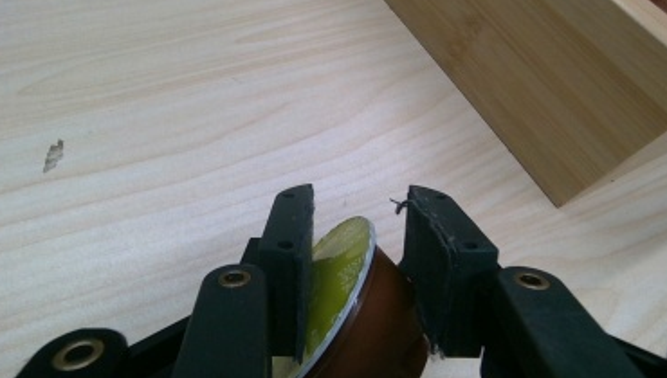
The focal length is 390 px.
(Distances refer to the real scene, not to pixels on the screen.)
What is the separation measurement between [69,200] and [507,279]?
0.513 feet

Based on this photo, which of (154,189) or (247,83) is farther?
(247,83)

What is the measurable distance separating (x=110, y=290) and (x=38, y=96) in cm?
10.1

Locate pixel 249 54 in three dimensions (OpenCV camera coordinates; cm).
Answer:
(-4.3, -6.9, 20.1)

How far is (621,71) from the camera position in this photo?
135 mm

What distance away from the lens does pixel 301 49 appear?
20.8cm

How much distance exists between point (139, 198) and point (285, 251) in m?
0.104

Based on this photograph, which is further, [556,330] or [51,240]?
[51,240]

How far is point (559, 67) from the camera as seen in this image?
6.08 inches

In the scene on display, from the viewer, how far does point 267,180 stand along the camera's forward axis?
6.52 inches

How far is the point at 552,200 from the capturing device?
0.177m

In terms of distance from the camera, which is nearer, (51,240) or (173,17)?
(51,240)

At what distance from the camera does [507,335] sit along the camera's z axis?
0.063m

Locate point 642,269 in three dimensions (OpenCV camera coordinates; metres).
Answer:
(0.132, 0.034, 0.167)

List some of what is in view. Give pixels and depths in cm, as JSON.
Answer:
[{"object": "tea box", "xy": [541, 83], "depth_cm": 16.3}]

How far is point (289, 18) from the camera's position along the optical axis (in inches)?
8.62

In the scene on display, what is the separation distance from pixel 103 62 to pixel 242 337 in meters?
0.183

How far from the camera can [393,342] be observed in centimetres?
8.4
